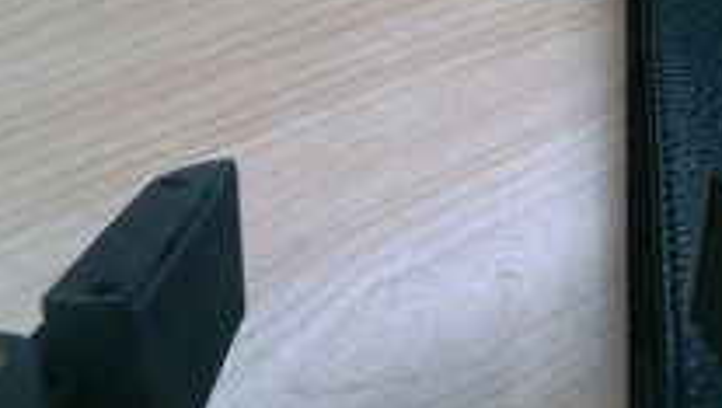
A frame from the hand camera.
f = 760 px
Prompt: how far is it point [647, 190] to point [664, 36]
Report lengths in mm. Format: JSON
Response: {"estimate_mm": 41}

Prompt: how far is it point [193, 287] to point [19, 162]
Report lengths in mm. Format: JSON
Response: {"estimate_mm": 90}

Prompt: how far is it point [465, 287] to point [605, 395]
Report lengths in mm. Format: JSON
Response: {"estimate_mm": 31}

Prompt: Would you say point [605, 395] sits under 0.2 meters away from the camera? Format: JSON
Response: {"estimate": true}

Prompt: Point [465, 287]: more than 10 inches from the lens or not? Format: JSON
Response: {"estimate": false}

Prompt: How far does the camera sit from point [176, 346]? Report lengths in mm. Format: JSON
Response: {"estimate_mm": 78}

